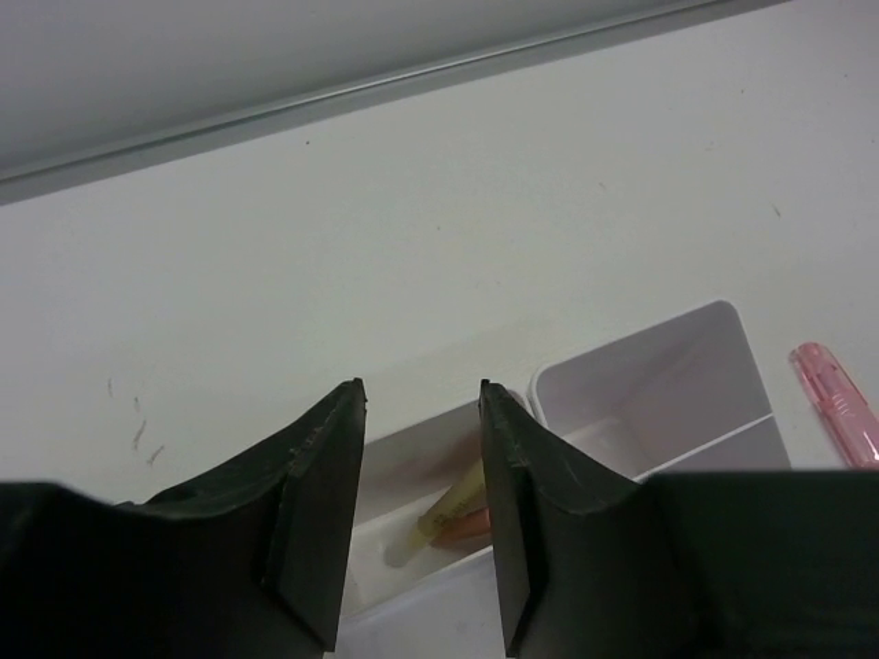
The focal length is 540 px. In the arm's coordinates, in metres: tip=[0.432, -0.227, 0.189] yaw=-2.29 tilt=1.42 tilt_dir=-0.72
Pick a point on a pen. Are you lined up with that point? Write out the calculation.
Pen: pixel (853, 426)
Spot straight below the gripper: (424, 518)
Gap right in the picture ~ 0.259 m
Gap up in the picture ~ 0.055 m
Picture right, in the arm's axes = (cos(yaw), sin(yaw)) = (cos(-2.29), sin(-2.29)) = (-0.659, -0.752)
Picture up, in the arm's axes = (-sin(yaw), cos(yaw)) = (0.752, -0.659)
Move = gap right * picture right + gap up * picture up = 0.259 * (-0.659, -0.752) + 0.055 * (0.752, -0.659) = (-0.129, -0.231) m
Target = tip + move = (0.432, -0.227) + (-0.129, -0.231) = (0.303, -0.458) m
Length of the move = sqrt((-0.129)**2 + (-0.231)**2) = 0.265 m
Lined up (within 0.02 m)? 0.265 >= 0.02, so no
